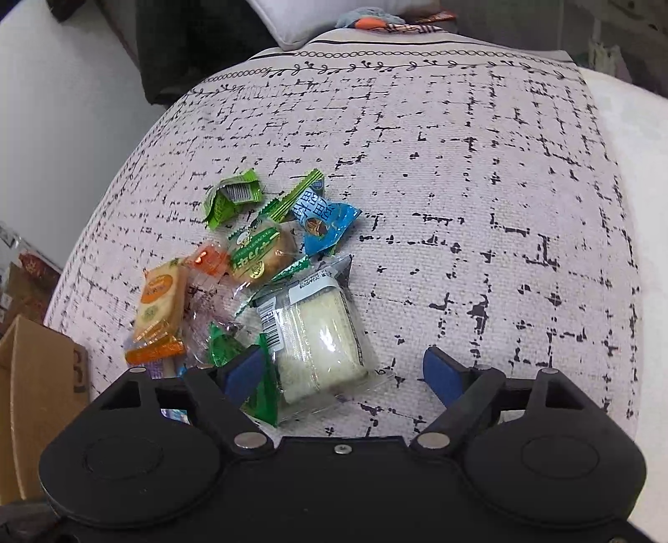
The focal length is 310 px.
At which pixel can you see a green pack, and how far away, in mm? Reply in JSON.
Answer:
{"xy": [227, 346], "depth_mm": 168}

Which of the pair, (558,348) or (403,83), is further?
(403,83)

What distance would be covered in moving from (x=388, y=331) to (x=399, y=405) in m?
0.04

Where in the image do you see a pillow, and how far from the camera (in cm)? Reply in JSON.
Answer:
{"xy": [329, 16], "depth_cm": 35.1}

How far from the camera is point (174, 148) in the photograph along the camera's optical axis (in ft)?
1.15

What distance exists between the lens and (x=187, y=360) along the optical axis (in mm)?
186

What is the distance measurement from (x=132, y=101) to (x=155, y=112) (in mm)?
153

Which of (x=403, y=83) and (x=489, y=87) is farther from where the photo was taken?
(x=403, y=83)

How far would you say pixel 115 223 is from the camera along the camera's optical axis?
32.3 centimetres

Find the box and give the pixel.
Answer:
[33,396]

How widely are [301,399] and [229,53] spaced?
0.53 meters

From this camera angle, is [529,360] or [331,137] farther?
[331,137]

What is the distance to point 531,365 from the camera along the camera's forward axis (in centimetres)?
13.4

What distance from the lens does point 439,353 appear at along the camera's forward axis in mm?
119

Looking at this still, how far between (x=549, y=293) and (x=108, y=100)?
5.213ft

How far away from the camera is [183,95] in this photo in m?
0.43

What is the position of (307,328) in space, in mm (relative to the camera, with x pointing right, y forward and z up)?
(-19, 161, -28)

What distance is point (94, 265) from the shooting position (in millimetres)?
303

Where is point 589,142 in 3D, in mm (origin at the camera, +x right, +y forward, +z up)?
(209, 184, 113)

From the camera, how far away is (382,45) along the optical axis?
318mm
